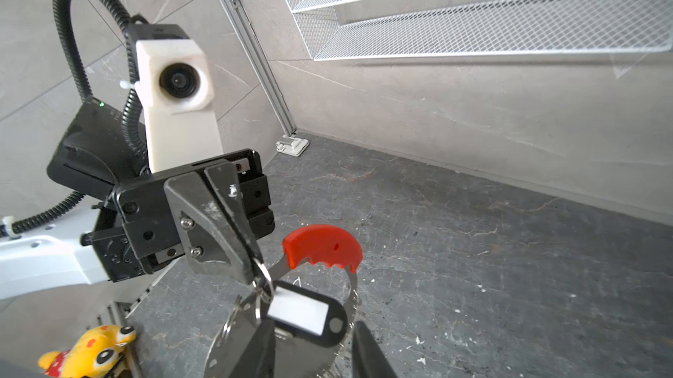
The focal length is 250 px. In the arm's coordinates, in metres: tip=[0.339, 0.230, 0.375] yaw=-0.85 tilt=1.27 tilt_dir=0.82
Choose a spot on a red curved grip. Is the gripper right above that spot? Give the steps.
Red curved grip: pixel (326, 244)
Spot straight below the gripper: below the image
Offset right in the image ≈ 0.001 m
Offset up in the image ≈ 0.046 m
Image right, in the arm's axes = (cos(yaw), sin(yaw)) = (cos(-0.85), sin(-0.85)) = (0.660, -0.751)
Image up, in the arm's axes = (-sin(yaw), cos(yaw)) = (0.751, 0.660)
Move = offset right × image right + offset up × image up = 0.001 × (0.660, -0.751) + 0.046 × (0.751, 0.660) = (0.035, 0.030) m
New position = tip + move = (0.339, 0.230) + (0.035, 0.030) = (0.374, 0.260) m
Distance to move = √(0.035² + 0.030²) = 0.046 m
Lined up (within 0.02 m)? 0.046 ≥ 0.02, so no
